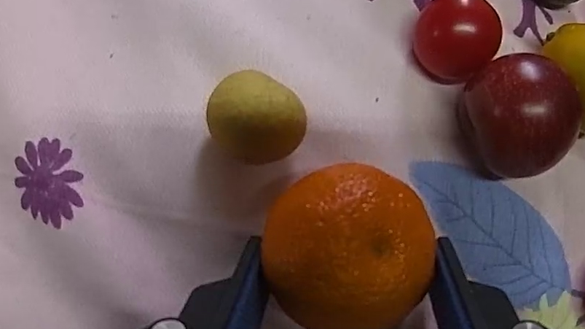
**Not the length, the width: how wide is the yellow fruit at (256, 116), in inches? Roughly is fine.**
1 in

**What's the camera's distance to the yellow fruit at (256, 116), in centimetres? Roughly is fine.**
12 cm

